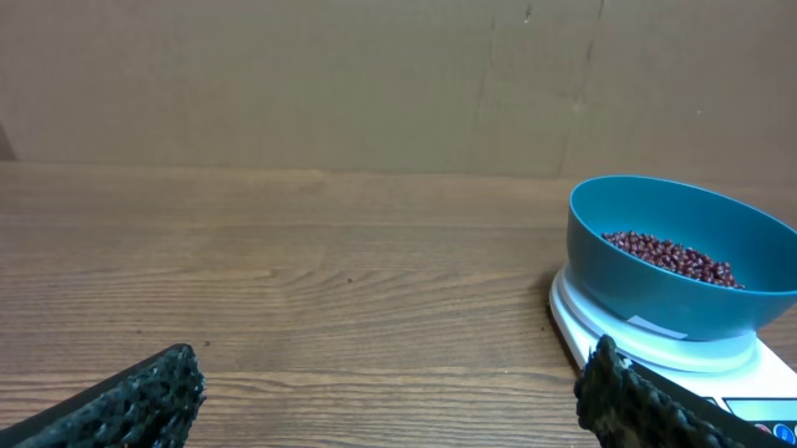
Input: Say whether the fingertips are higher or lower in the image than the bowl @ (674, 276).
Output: lower
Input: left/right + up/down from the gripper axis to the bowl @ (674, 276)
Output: right: 17.0 cm; down: 6.5 cm
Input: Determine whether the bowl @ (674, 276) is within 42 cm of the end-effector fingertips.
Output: yes
